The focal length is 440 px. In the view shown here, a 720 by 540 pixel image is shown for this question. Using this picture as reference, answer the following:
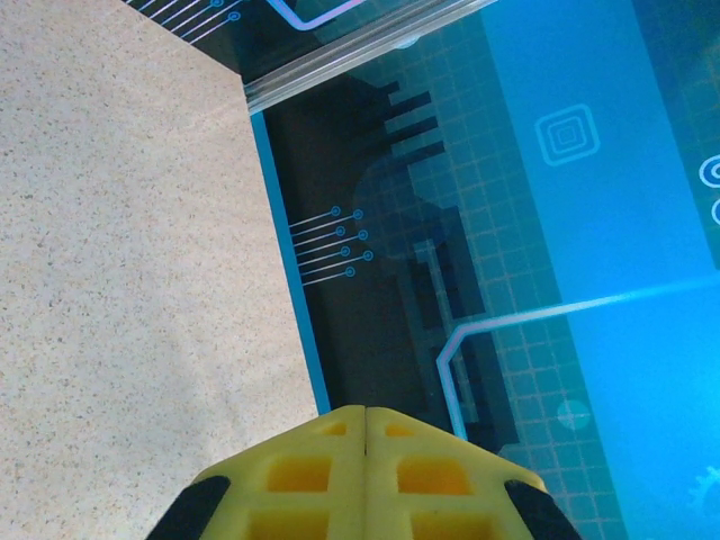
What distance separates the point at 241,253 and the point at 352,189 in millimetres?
234

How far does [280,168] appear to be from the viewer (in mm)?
821

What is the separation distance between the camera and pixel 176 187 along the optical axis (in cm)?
55.1

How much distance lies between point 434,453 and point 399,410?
2.286 feet

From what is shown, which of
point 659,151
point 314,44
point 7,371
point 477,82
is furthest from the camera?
point 314,44

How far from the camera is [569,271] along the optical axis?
2.081 ft

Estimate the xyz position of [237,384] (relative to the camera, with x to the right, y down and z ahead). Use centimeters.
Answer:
(-15.7, 14.7, 56.2)

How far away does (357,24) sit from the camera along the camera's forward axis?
0.71 meters

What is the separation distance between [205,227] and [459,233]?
38.1 centimetres

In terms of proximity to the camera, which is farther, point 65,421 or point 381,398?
point 381,398

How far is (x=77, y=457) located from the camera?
361 mm

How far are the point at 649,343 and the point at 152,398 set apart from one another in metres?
0.63

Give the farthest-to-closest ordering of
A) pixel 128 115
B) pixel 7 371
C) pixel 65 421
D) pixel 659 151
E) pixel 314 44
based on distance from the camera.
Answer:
pixel 314 44 > pixel 659 151 > pixel 128 115 > pixel 65 421 > pixel 7 371

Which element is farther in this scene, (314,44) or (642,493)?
(314,44)

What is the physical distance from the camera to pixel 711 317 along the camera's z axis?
56.8cm

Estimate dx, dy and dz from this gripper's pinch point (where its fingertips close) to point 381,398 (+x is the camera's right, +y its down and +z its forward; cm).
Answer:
(3.6, 18.6, 65.2)

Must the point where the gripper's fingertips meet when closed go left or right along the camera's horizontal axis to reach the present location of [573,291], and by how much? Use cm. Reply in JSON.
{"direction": "right", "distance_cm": 30.8}

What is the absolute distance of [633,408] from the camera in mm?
603

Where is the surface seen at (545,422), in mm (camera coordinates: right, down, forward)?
(276, 228, 648)

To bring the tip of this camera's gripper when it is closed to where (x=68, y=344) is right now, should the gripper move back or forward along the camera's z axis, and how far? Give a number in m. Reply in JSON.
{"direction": "forward", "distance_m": 0.285}

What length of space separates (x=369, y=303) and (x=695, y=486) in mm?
519

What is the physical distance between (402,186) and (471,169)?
0.12m

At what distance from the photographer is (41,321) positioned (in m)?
0.36

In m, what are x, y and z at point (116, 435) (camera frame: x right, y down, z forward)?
(-0.223, 0.152, 0.396)

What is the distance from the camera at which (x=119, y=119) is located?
0.50m

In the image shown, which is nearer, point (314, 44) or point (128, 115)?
point (128, 115)

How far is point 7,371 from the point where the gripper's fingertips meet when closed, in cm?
36.4
